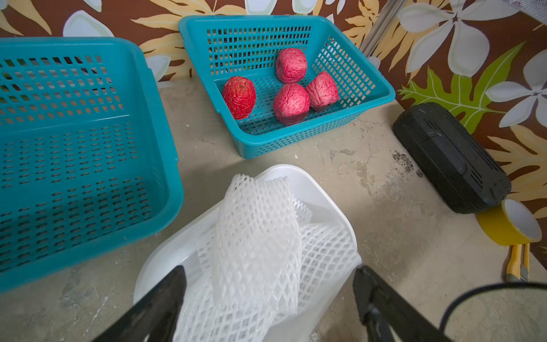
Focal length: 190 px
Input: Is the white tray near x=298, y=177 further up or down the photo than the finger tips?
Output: In the photo, the white tray near x=298, y=177 appears further up.
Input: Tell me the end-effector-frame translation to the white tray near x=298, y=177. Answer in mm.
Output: It's 41mm right, 56mm down and 193mm forward.
